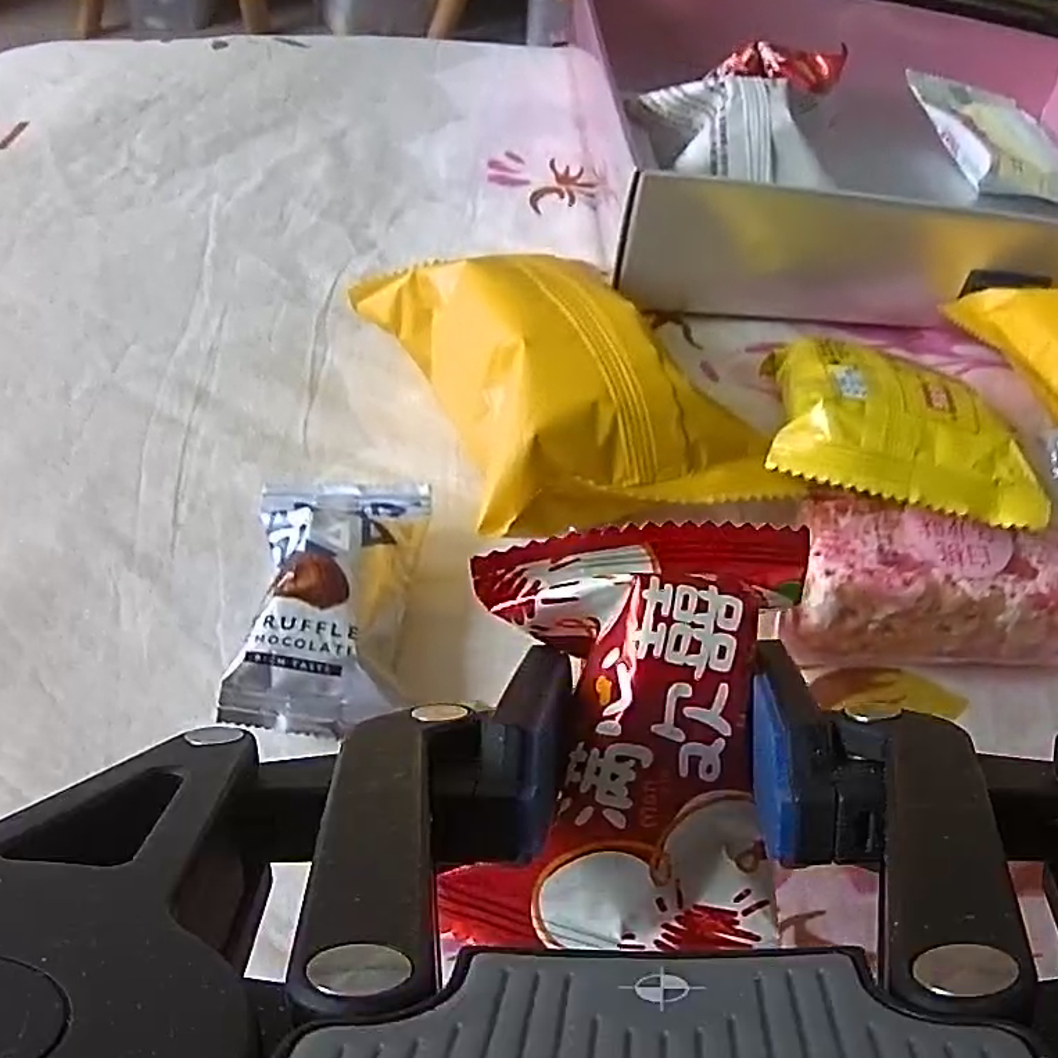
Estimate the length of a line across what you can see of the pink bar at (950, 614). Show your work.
True span ≈ 3.3 cm
Edge pixels: (946, 666), (960, 521)
Span in the image = √((960 − 946)² + (666 − 521)²) = 146 px
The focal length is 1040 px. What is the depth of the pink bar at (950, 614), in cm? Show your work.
Distance from the camera = focal length × true span / span in the image = 1040 × 3.3 / 146 = 23.5 cm
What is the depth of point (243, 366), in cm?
26.3
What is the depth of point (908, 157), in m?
0.422
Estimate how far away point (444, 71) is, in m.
0.413
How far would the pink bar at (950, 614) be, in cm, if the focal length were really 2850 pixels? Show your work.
Distance from the camera = focal length × true span / span in the image = 2850 × 3.3 / 146 = 64.4 cm
